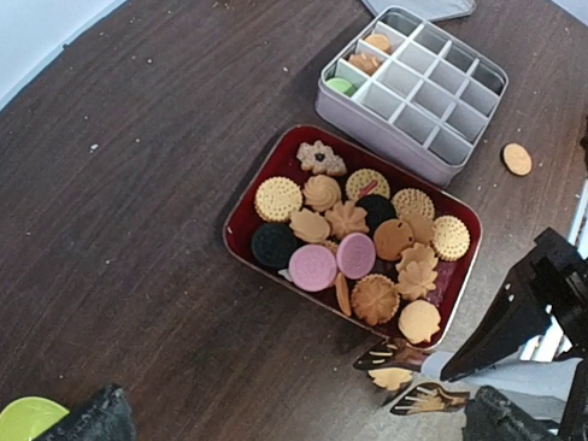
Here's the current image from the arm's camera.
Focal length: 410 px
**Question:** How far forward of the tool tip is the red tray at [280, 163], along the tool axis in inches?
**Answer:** 13.7 inches

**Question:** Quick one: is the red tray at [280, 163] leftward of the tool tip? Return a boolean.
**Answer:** True

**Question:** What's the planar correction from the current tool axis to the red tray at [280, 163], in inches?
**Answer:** 0.8 inches left and 2.0 inches down

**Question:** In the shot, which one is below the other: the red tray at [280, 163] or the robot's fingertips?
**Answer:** The robot's fingertips

